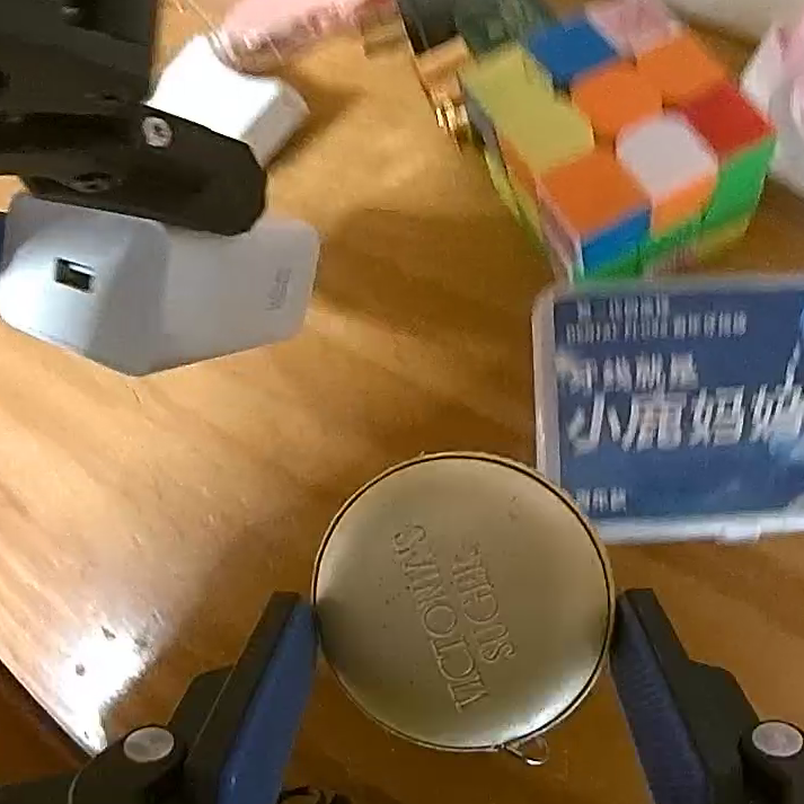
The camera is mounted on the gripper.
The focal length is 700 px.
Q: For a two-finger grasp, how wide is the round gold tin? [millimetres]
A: About 51 mm.
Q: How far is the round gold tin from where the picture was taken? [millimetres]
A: Estimated at 113 mm.
